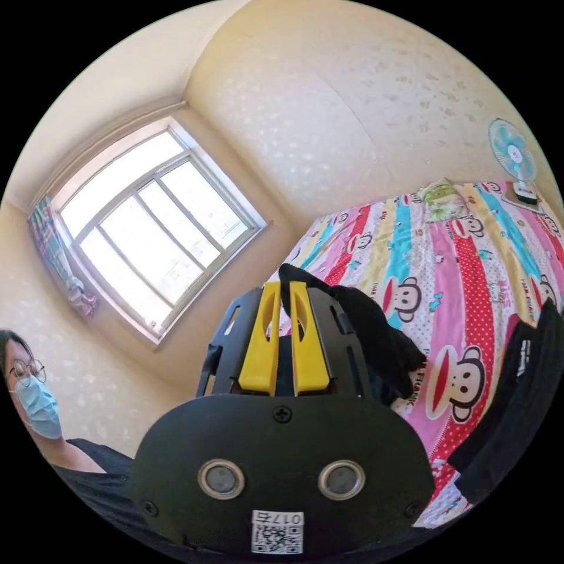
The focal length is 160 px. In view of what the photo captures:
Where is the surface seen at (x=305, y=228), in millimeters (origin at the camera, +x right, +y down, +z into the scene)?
(306, -758, 1995)

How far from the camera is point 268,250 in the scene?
1883 mm

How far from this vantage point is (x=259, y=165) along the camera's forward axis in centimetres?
161.3

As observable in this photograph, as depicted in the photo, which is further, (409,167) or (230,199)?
(230,199)

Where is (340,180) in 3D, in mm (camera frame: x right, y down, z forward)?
(537, -985, 1262)

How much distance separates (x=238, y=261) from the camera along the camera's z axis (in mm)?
1727

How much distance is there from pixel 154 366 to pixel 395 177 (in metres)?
2.782

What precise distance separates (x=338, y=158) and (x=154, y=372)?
2678 millimetres

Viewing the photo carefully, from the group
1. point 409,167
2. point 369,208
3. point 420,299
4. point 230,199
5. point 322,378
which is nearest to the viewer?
point 322,378

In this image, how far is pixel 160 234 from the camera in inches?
57.77

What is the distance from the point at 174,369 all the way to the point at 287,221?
7.123 ft

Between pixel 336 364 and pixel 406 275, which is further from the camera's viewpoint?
pixel 406 275

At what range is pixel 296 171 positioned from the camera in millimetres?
1436

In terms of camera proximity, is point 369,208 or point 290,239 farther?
point 290,239

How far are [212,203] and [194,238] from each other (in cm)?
50.9

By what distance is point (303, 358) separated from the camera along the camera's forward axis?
0.069m

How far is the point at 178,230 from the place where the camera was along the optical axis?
5.186ft

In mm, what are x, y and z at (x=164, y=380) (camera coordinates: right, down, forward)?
(-1231, 964, 1314)

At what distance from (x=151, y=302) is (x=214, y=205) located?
1.355 metres

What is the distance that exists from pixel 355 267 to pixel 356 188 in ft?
2.977

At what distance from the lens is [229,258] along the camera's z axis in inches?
66.86

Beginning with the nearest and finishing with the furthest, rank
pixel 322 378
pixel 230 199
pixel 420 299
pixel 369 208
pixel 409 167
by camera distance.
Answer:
pixel 322 378 < pixel 420 299 < pixel 409 167 < pixel 369 208 < pixel 230 199

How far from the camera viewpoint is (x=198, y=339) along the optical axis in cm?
151.2
